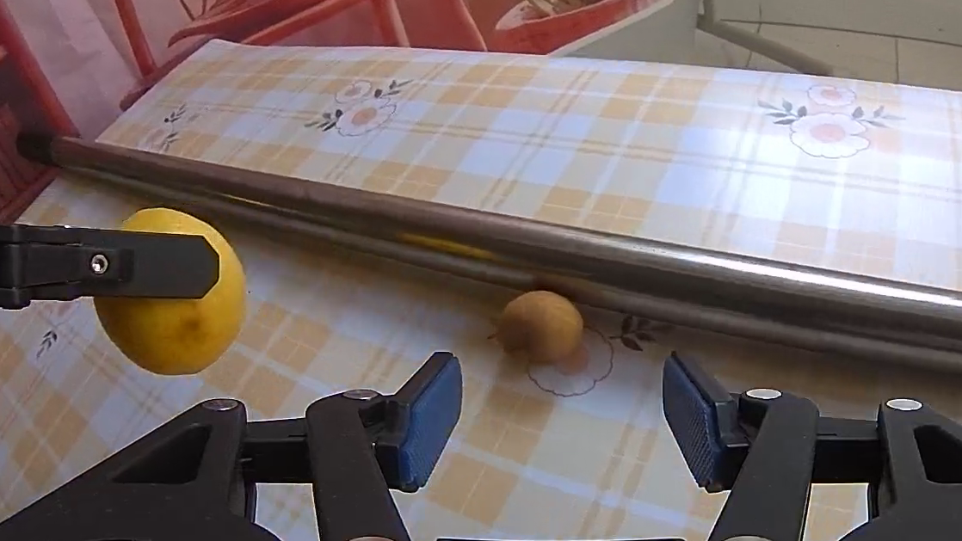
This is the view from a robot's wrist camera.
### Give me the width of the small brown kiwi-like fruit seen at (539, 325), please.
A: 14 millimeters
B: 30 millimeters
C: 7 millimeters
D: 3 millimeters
B

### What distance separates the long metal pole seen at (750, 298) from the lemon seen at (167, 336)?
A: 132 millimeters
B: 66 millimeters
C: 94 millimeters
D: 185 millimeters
D

